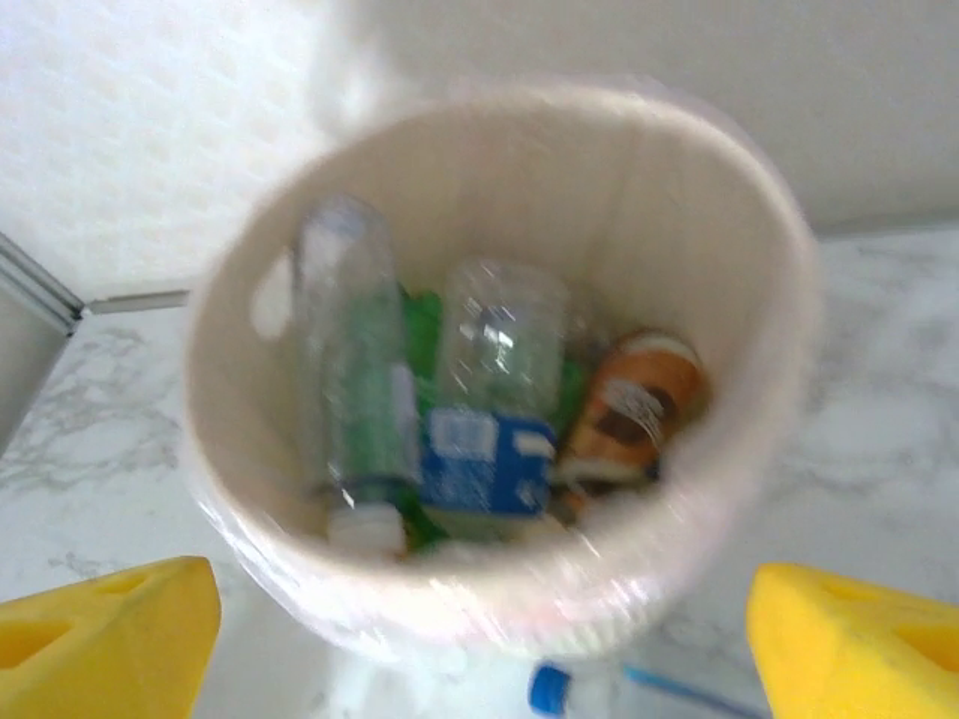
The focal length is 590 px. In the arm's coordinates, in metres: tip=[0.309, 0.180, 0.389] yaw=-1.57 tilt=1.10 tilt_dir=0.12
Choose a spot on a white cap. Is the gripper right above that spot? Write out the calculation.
White cap: at (370, 528)
Spot straight below the gripper: below the image
Gap right in the image ≈ -0.079 m
Gap up in the image ≈ 0.067 m
Image right, in the arm's axes = (cos(yaw), sin(yaw)) = (cos(-1.57), sin(-1.57)) = (0.001, -1.000)
Image up, in the arm's axes = (-sin(yaw), cos(yaw)) = (1.000, 0.001)
Move = gap right * image right + gap up * image up = -0.079 * (0.001, -1.000) + 0.067 * (1.000, 0.001) = (0.067, 0.079) m
Goal = tip + move = (0.309, 0.180) + (0.067, 0.079) = (0.376, 0.259) m
Length of the move = sqrt(0.067^2 + 0.079^2) = 0.104 m
Lined up (within 0.02 m)? 0.104 >= 0.02, so no
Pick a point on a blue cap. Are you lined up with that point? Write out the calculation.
Blue cap: at (550, 682)
Spot straight below the gripper: below the image
Gap right in the image ≈ -0.037 m
Gap up in the image ≈ 0.040 m
Image right, in the arm's axes = (cos(yaw), sin(yaw)) = (cos(-1.57), sin(-1.57)) = (0.001, -1.000)
Image up, in the arm's axes = (-sin(yaw), cos(yaw)) = (1.000, 0.001)
Move = gap right * image right + gap up * image up = -0.037 * (0.001, -1.000) + 0.040 * (1.000, 0.001) = (0.040, 0.037) m
Goal = tip + move = (0.309, 0.180) + (0.040, 0.037) = (0.349, 0.217) m
Length of the move = sqrt(0.040^2 + 0.037^2) = 0.054 m
Lined up (within 0.02 m)? 0.054 >= 0.02, so no
